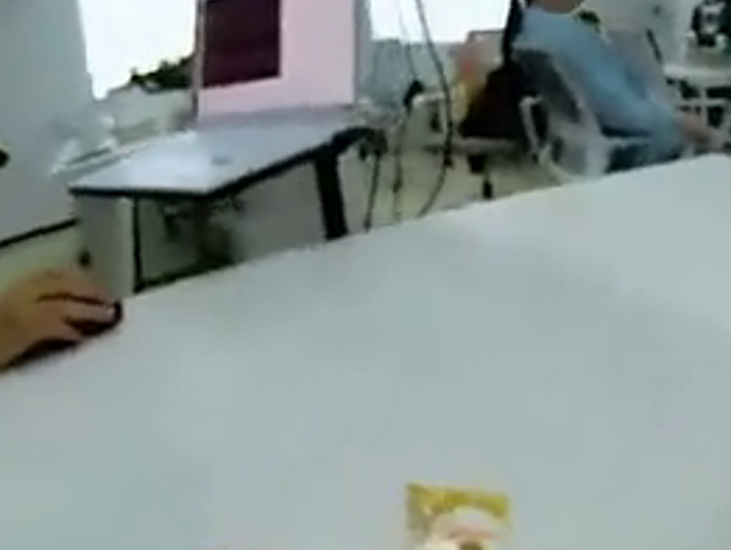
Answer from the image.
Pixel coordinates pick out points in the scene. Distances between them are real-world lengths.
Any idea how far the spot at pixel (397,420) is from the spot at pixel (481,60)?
Just about 2.683 meters.

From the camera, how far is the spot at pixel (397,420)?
Somewhere near 0.337 meters.

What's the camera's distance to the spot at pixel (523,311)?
Depth: 0.447 meters.

